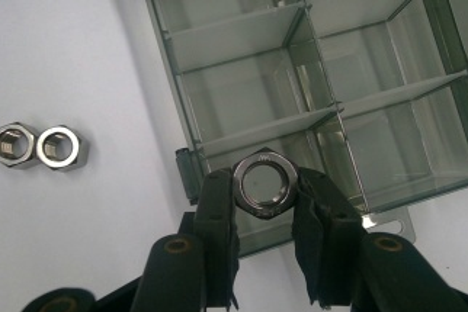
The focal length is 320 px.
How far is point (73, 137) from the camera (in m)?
0.16
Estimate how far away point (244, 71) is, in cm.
17.5
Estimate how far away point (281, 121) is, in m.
0.14
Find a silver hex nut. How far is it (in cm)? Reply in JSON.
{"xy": [265, 209], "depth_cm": 9.2}
